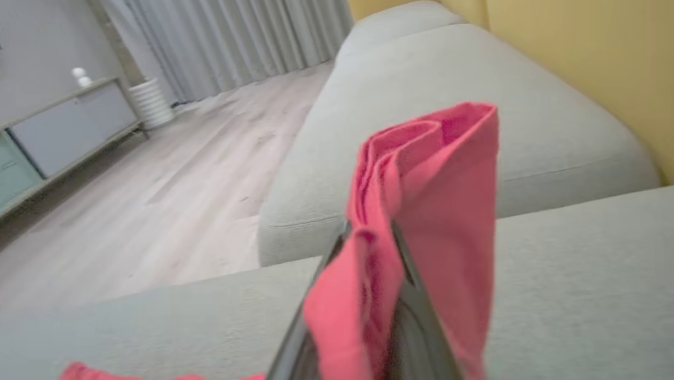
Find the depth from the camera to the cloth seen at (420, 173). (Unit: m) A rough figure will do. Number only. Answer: 0.12
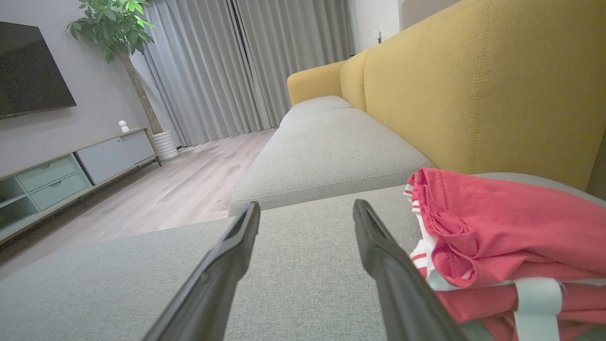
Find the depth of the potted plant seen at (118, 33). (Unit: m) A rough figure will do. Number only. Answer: 2.47
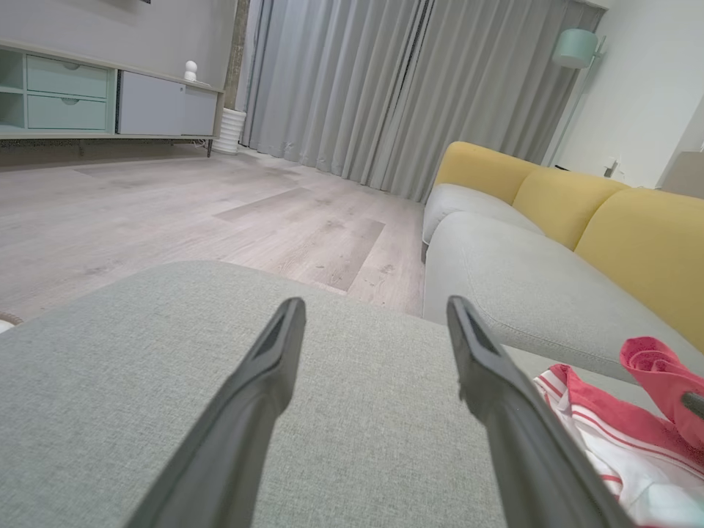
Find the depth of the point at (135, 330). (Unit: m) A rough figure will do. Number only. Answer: 0.30
